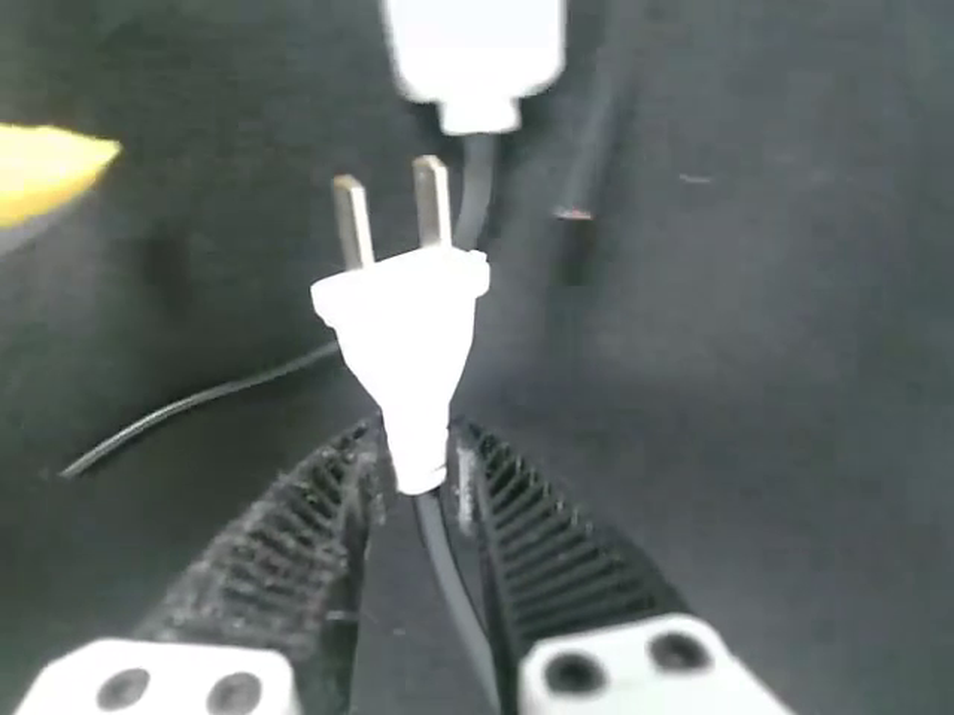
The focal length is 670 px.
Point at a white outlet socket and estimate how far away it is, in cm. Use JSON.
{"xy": [474, 52], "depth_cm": 13.1}
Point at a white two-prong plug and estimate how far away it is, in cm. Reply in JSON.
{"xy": [403, 335], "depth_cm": 11.4}
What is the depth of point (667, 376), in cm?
16.2
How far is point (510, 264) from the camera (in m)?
0.16
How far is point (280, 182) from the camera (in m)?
0.15
